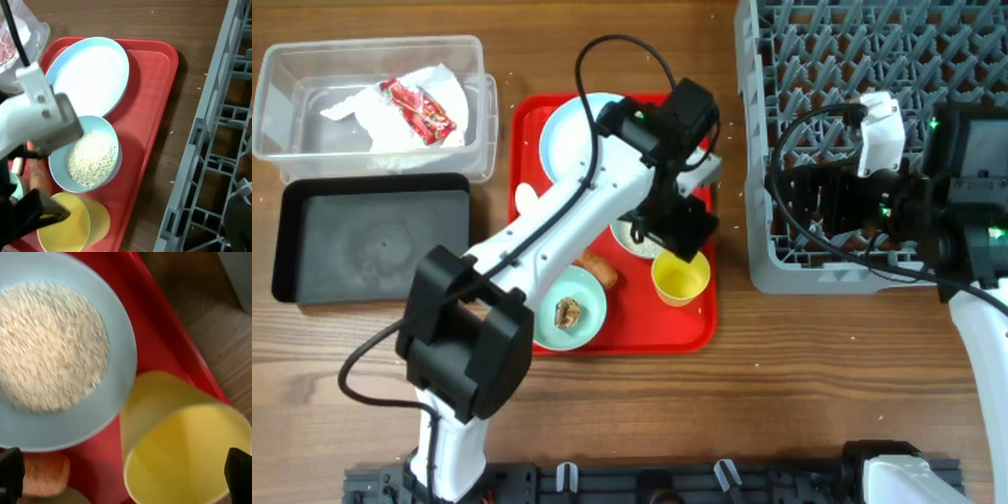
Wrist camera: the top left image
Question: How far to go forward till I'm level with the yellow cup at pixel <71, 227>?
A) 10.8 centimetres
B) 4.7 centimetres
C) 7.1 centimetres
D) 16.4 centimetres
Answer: D)

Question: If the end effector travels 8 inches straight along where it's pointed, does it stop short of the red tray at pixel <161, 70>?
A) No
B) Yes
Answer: B)

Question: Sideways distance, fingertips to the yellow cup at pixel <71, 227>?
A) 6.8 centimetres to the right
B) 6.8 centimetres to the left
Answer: B)

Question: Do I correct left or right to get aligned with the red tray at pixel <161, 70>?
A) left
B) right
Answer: B)

